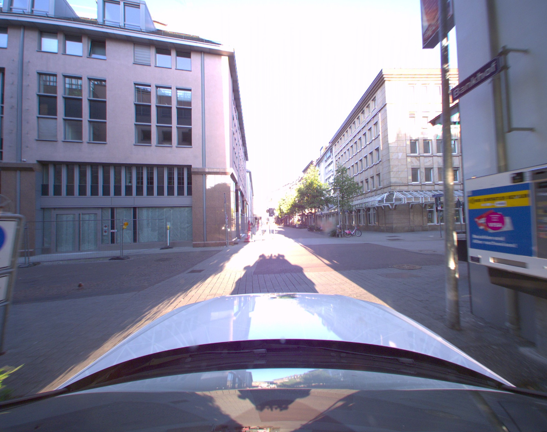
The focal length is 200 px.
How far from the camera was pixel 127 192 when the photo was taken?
13.7 meters

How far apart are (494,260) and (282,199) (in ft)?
250

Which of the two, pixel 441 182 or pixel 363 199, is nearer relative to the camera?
pixel 441 182

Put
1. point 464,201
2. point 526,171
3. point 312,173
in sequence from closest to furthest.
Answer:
1. point 526,171
2. point 464,201
3. point 312,173

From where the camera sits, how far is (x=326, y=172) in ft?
152

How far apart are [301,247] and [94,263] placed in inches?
403

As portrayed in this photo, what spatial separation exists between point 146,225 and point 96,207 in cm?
313

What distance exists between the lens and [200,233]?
14.2 metres

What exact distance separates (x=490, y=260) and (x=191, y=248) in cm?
1347

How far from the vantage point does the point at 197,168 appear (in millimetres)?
14139

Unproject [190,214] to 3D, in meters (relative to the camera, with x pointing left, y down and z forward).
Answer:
(6.21, -0.01, 14.60)

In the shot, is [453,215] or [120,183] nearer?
[453,215]

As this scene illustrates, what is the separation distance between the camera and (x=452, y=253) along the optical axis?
108 inches

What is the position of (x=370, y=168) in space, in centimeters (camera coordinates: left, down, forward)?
(-1176, -579, 2589)

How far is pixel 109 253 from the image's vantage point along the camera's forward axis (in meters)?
12.3

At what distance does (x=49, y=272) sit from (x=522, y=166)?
508 inches

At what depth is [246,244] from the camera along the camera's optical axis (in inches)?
581

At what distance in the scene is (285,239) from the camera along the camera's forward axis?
19587 mm

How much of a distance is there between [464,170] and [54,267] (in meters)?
13.9

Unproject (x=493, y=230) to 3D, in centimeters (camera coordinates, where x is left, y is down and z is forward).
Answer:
(-239, 18, 226)

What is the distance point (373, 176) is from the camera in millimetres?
25500

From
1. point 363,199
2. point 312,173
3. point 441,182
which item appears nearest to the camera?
point 441,182

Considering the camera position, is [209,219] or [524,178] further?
[209,219]
